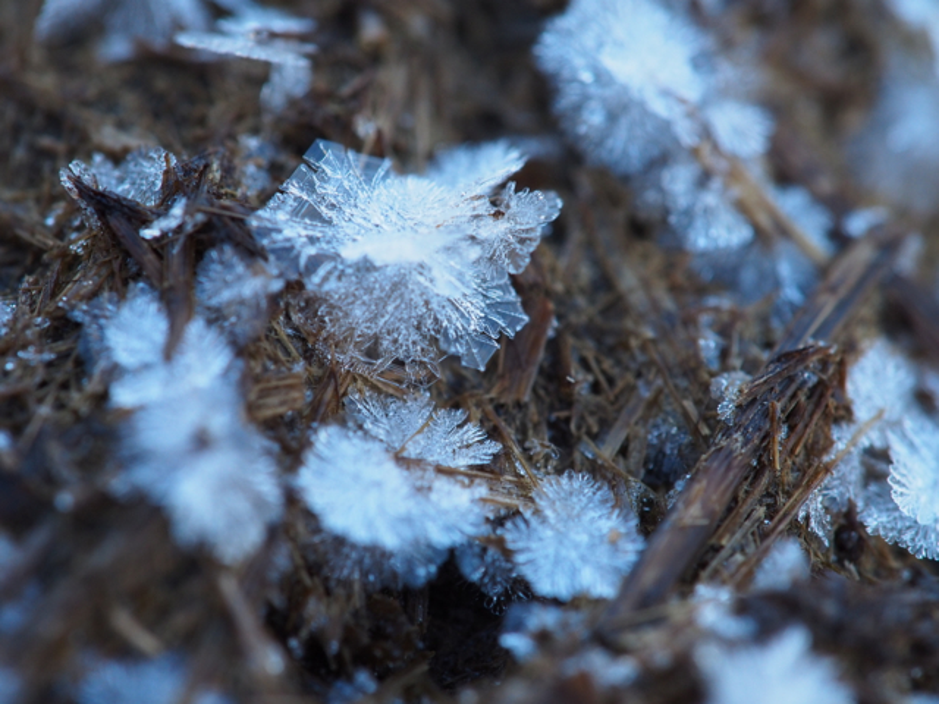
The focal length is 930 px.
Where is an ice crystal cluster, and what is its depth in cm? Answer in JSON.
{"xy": [449, 511], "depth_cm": 2.9}
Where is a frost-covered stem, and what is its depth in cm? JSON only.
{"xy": [747, 431], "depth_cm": 3.1}
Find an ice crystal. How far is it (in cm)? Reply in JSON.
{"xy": [407, 250], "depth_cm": 3.0}
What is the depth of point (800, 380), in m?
0.03
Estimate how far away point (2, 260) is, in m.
0.03
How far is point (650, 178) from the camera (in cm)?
4.0
